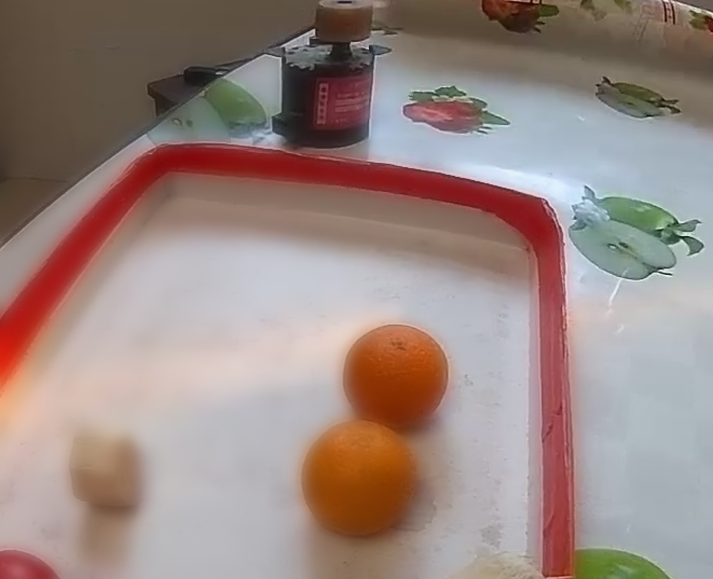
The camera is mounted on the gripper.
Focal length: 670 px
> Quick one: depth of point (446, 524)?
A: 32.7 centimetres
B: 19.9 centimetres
B
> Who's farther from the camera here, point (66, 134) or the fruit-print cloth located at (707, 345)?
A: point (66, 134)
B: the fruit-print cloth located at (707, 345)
A
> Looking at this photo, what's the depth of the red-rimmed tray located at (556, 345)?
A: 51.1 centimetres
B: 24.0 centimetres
B
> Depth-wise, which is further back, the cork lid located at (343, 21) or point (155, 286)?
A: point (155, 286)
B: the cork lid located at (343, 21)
B
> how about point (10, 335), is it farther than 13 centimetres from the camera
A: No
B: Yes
B
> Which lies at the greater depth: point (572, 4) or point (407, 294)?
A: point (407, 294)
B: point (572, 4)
B
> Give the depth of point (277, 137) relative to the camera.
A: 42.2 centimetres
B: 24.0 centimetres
A
